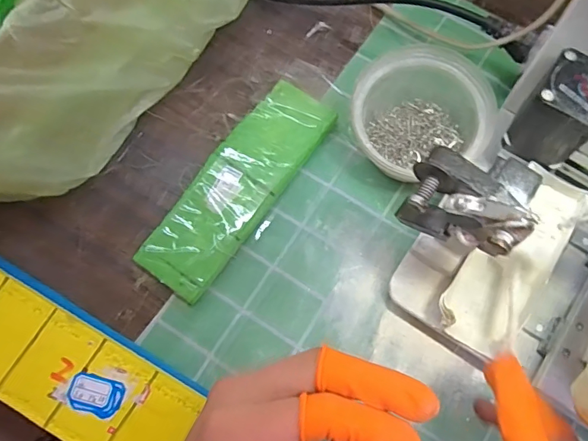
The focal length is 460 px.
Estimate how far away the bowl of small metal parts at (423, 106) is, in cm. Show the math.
Edges: (348, 115), (497, 114)
Physical span ≈ 11.1 cm
Apparent span = √((497 − 348)² + (115 − 114)²) = 149 px
Depth = focal length × physical span / apparent span = 460 × 11.1 / 149 = 34.3 cm
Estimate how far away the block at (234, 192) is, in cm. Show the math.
Edges: (307, 95), (161, 285)
Physical span ≈ 18.0 cm
Apparent span = √((307 − 161)² + (285 − 95)²) = 240 px
Depth = focal length × physical span / apparent span = 460 × 18.0 / 240 = 34.5 cm
